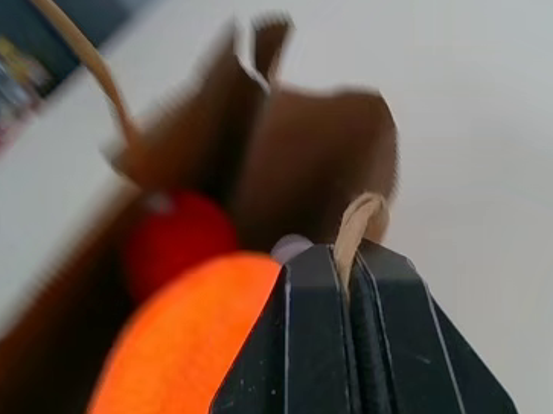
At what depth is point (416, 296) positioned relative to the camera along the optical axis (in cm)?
7.4

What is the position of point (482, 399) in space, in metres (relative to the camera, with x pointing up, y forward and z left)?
(-0.020, 0.062, -0.021)

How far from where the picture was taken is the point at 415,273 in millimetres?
79

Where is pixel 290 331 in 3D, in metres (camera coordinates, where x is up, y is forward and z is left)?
(-0.014, 0.068, -0.002)

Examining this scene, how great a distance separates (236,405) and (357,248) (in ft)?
0.109

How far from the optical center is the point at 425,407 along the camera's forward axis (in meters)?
0.060

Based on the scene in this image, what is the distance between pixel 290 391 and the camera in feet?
0.201

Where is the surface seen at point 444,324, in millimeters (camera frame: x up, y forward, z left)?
(-14, 70, -20)

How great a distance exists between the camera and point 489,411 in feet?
0.199

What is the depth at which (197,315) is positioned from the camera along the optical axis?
157 mm

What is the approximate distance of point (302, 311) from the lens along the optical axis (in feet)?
0.235

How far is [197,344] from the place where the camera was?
0.499ft

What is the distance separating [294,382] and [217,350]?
9.0 cm

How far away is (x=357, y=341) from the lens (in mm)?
69
